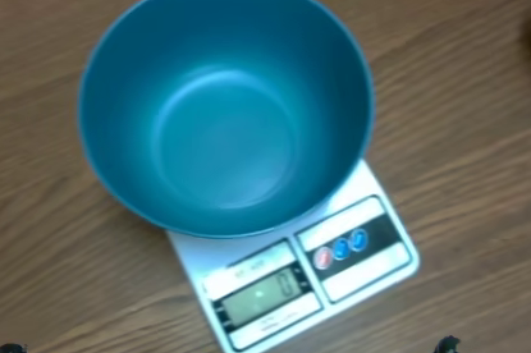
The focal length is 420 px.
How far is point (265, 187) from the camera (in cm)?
29.4
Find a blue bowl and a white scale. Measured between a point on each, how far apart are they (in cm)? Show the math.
Blue bowl: at (225, 94), depth: about 30.4 cm
White scale: at (277, 279), depth: about 28.8 cm
Offset in the image plane: about 13.8 cm
Depth offset = 30.4 - 28.8 = 1.6 cm
Total distance = sqrt(offset in the image plane^2 + depth offset^2) = sqrt(13.8^2 + 1.6^2) = 13.9 cm
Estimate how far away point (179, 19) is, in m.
0.27
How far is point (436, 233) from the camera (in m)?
0.31
